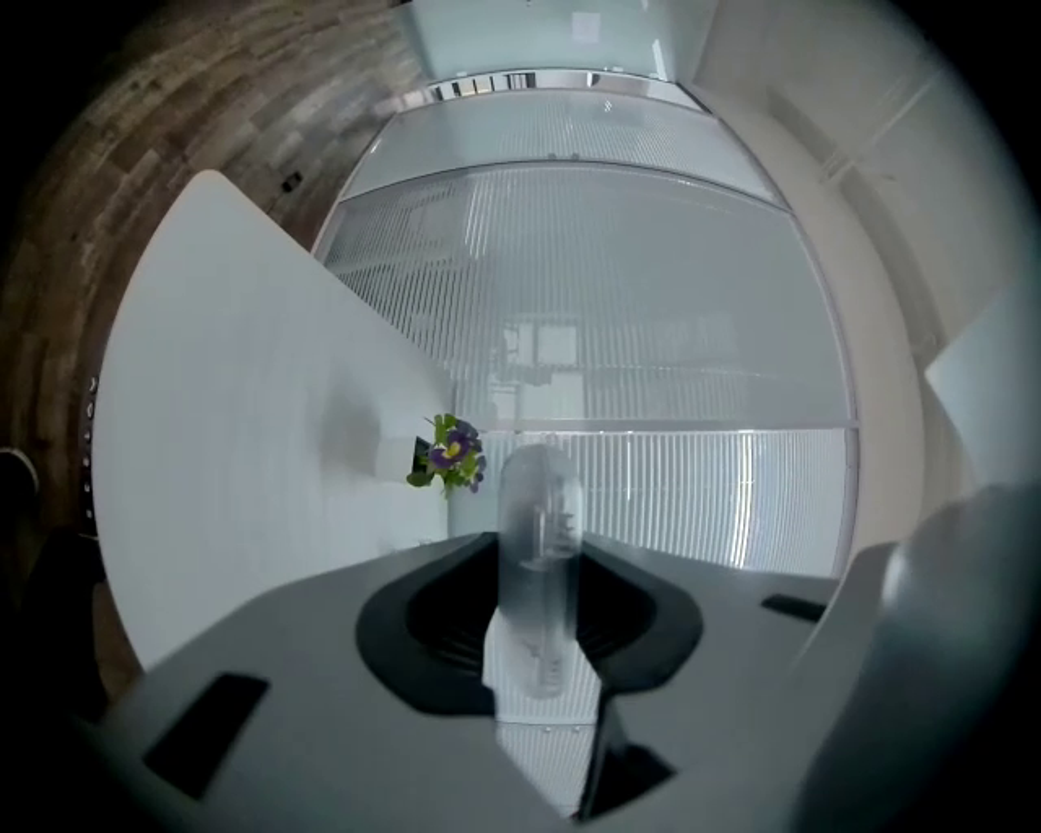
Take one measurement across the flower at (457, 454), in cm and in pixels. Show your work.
True span: about 10.2 cm
Edge pixels: (414, 446), (483, 460)
Span in pixels = sqrt((483 - 414)^2 + (460 - 446)^2) = 70 px
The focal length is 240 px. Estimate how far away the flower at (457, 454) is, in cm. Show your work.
Depth = focal length * true span / span in pixels = 240 * 10.2 / 70 = 35.0 cm
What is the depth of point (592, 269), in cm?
64.6
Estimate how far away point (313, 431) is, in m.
0.223
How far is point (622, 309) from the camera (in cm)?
62.7
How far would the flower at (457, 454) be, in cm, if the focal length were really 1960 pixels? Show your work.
Depth = focal length * true span / span in pixels = 1960 * 10.2 / 70 = 285.6 cm
